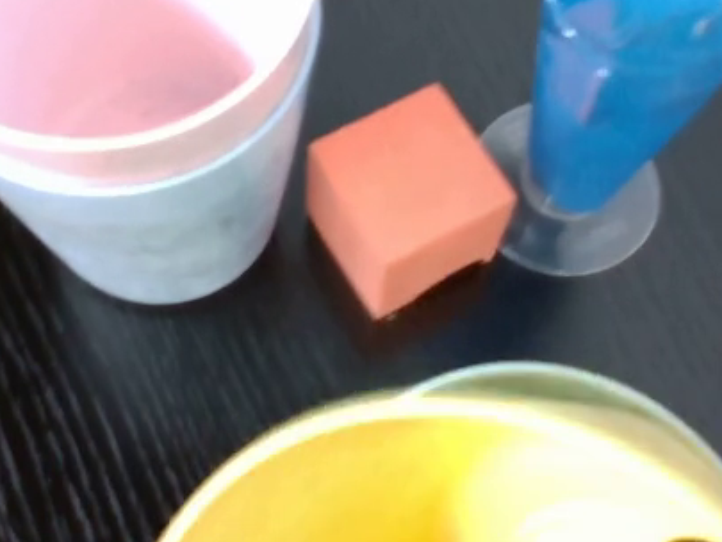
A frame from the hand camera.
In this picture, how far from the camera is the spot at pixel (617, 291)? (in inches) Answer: The camera is 12.0 inches from the spot at pixel (617, 291).
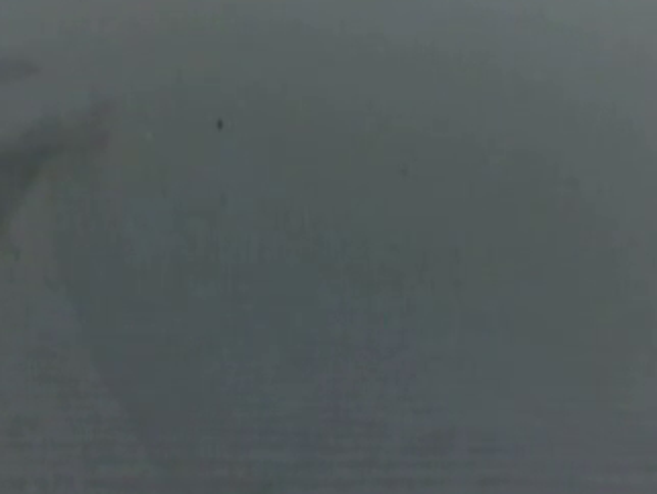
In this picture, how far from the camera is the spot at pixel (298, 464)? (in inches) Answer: The camera is 8.8 inches from the spot at pixel (298, 464).
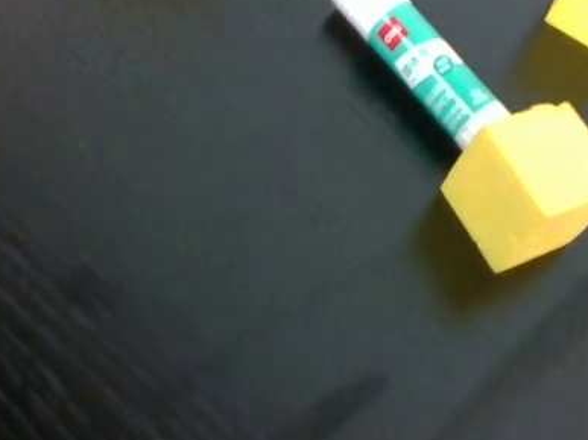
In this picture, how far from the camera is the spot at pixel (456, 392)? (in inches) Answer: The camera is 9.8 inches from the spot at pixel (456, 392).
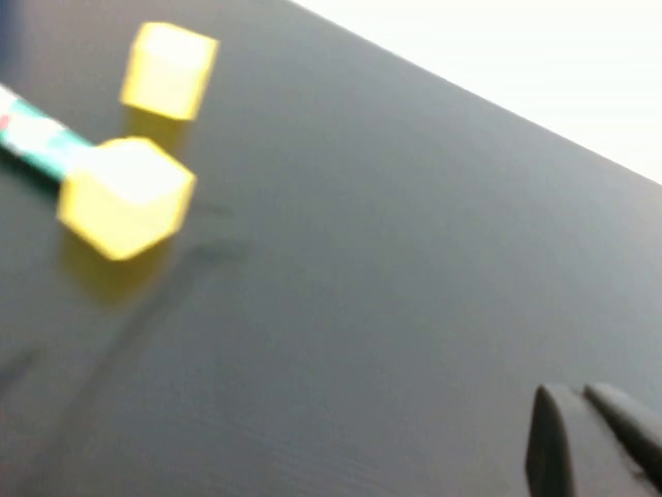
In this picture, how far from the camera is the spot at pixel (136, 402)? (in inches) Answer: The camera is 9.0 inches from the spot at pixel (136, 402).
